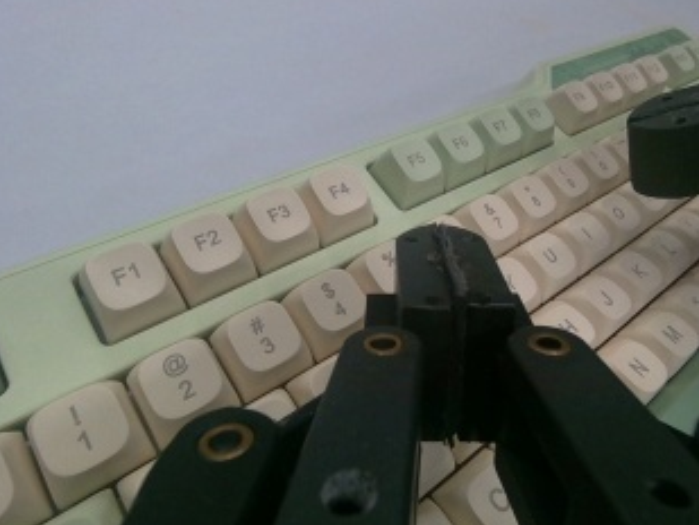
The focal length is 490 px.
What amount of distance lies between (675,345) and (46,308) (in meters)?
0.16

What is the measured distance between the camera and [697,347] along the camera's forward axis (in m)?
0.14

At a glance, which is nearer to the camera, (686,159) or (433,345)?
(433,345)

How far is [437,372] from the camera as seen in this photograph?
7.7 centimetres

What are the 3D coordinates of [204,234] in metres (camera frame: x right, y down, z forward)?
(-0.034, -0.007, 0.119)

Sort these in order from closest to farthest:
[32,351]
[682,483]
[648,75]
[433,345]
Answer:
[682,483]
[433,345]
[32,351]
[648,75]

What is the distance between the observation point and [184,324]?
0.378 feet

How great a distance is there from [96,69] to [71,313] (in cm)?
13.8

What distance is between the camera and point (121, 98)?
0.20 meters

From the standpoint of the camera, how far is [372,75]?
9.31 inches

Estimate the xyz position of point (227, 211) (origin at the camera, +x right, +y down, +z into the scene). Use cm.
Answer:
(-3.1, -1.3, 12.7)

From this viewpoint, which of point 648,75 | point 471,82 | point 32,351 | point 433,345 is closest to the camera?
point 433,345

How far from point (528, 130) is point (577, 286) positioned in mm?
61

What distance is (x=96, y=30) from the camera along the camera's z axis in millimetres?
222

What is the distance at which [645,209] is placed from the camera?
0.16 metres

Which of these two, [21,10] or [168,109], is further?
[21,10]

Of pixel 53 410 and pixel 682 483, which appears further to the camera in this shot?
pixel 53 410

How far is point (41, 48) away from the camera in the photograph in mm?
209

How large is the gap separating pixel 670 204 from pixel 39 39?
10.21 inches

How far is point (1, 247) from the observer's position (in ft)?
0.51

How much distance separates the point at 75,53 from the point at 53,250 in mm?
102

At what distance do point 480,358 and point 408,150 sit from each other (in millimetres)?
87

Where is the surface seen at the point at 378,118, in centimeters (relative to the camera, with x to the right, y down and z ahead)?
(1.3, -6.4, 21.8)
